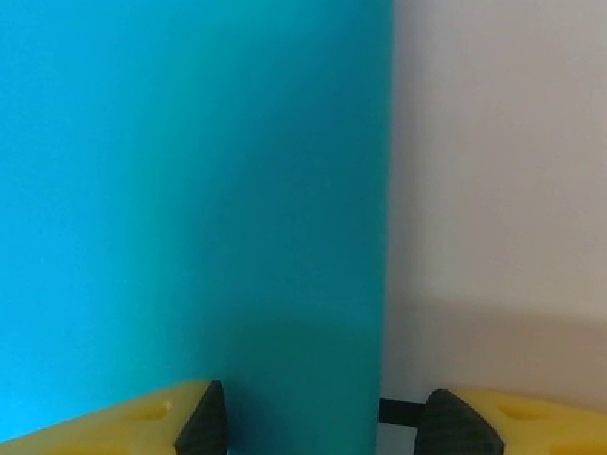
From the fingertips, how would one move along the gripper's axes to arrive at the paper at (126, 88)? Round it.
About 3 centimetres to the left, 5 centimetres up and 1 centimetre forward.
